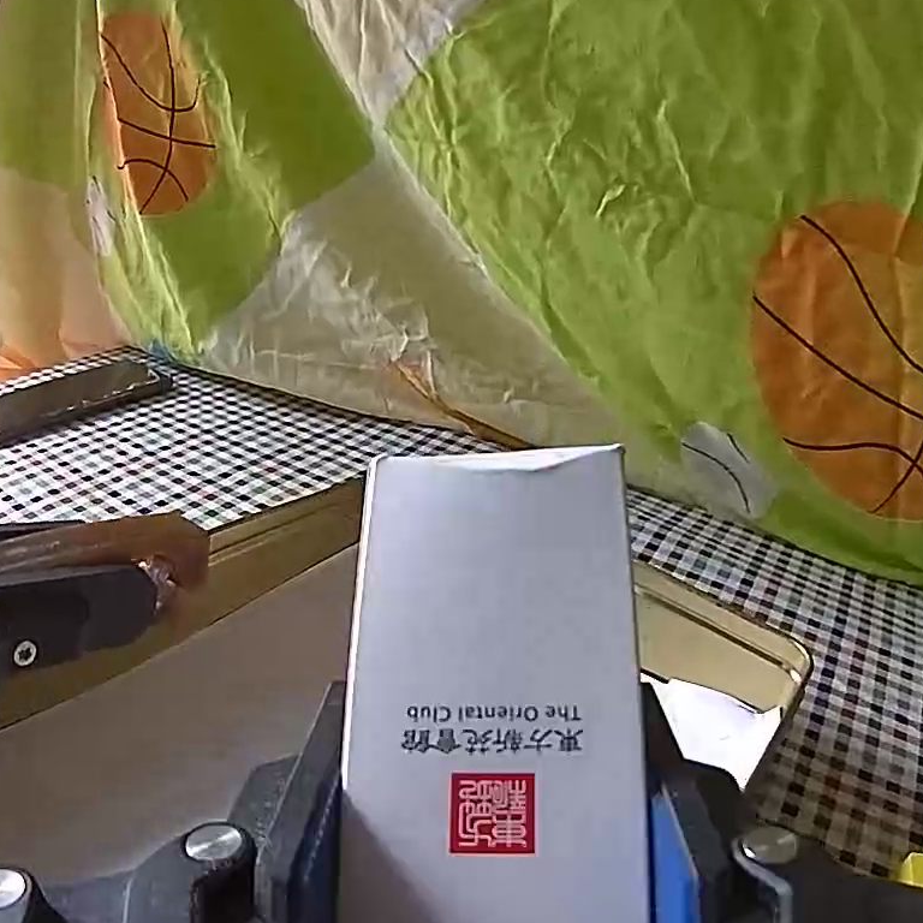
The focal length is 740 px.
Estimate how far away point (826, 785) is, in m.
0.25
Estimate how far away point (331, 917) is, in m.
0.08
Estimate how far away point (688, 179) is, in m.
0.34
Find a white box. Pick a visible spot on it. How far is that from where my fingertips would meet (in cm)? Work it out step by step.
Where the fingertips would meet: at (492, 715), depth ≈ 12.9 cm
White box: at (493, 831), depth ≈ 8.8 cm
Ahead = object depth − fingertip depth = 8.8 − 12.9 = -4.1 cm
Right of the fingertips ≈ 0.0 cm
Down from the fingertips ≈ 0.4 cm
Straight-line distance = √(ahead² + right² + down²) = √((-4.1)² + 0.0² + 0.4²) = 4.1 cm
